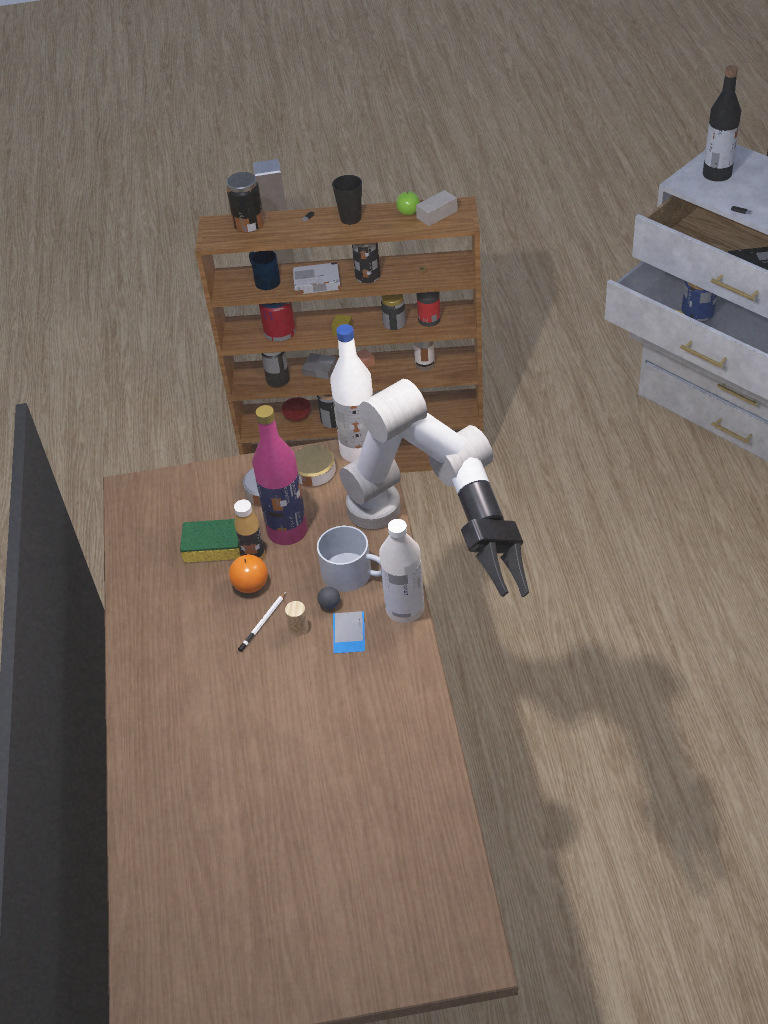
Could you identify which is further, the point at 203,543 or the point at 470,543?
the point at 203,543

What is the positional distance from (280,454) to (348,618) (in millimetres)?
308

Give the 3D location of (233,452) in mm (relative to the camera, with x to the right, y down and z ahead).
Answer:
(-457, -181, 3883)

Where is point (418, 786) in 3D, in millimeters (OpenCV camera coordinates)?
(54, 427, 1991)

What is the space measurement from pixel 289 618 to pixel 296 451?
16.35 inches

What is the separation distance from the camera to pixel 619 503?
3.63m

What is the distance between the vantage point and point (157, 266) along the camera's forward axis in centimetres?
455.2

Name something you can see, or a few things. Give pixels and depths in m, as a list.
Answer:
- ball (328, 597): 2.213 m
- bottle (248, 530): 2.254 m

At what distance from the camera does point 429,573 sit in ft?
11.51

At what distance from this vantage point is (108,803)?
201.0 centimetres

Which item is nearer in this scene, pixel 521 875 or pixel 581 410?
pixel 521 875

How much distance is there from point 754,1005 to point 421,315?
6.068 ft

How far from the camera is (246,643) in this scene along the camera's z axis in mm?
2195

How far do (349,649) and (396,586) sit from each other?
0.464ft

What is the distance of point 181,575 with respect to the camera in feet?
7.61

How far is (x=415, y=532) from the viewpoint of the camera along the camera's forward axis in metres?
3.61

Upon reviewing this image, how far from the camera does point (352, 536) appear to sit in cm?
228.3

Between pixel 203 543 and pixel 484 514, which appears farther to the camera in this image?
pixel 203 543
